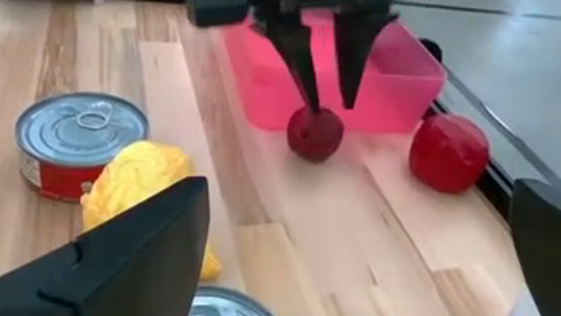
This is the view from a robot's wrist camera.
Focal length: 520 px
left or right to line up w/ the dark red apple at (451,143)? Right
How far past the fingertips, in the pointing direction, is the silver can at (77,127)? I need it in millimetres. About 234 millimetres
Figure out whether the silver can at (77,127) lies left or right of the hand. Left
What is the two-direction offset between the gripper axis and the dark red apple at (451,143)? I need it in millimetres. Right: 101 millimetres / down: 116 millimetres
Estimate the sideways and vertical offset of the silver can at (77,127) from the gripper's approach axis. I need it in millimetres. Left: 172 millimetres / down: 81 millimetres
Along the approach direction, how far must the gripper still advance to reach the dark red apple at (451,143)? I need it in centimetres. About 28.5 centimetres
